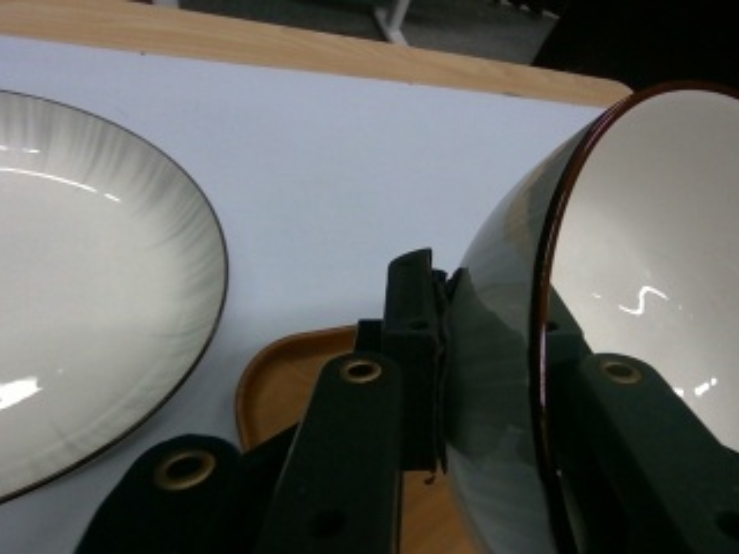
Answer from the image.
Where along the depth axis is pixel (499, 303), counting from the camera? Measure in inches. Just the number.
3.3
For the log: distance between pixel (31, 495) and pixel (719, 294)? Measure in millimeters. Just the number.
241
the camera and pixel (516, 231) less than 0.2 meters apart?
Yep
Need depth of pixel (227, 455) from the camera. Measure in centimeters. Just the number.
6.3
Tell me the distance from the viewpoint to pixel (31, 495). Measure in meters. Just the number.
0.172
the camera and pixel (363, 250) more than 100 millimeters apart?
Yep
